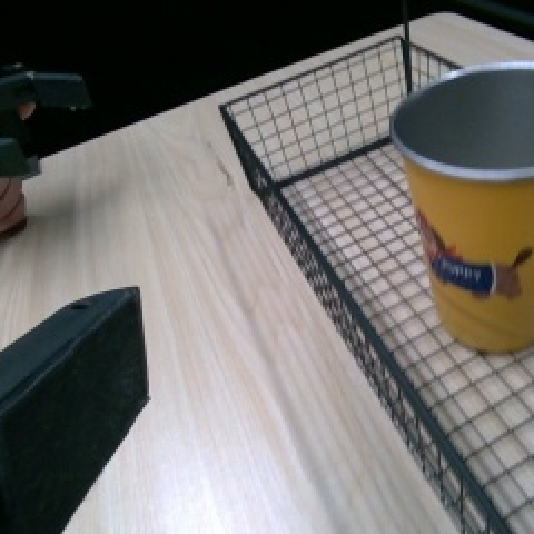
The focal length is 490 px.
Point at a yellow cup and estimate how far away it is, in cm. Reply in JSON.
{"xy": [506, 134], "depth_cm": 22.8}
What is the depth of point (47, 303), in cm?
33.8
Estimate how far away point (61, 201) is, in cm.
44.0
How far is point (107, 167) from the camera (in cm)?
47.0
